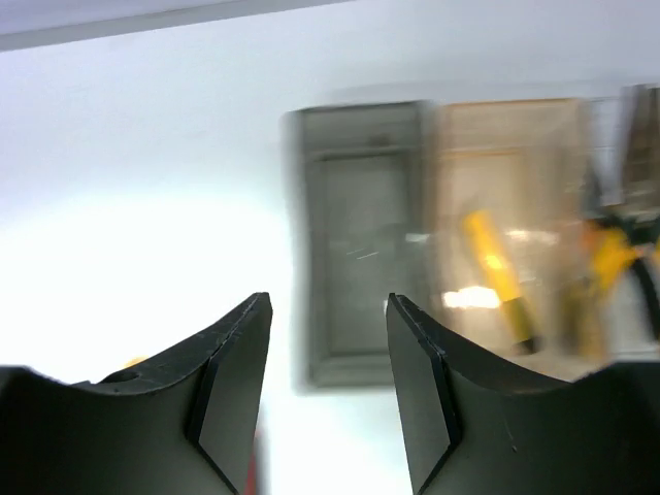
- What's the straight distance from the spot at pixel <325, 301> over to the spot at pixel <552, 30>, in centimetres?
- 26.1 cm
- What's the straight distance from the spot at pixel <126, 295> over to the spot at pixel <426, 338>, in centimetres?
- 25.9 cm
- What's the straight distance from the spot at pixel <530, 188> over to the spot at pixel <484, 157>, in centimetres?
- 3.8 cm
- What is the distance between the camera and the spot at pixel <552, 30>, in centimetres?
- 29.8 cm
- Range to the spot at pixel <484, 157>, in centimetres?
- 28.8 cm
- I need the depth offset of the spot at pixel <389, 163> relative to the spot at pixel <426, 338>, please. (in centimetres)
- 19.6 cm
